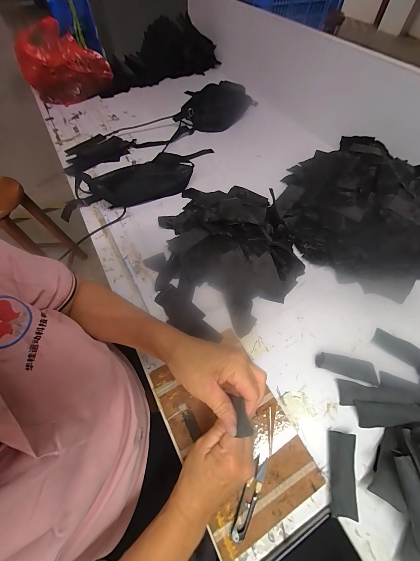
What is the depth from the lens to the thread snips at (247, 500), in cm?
33.3
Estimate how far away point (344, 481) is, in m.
0.34
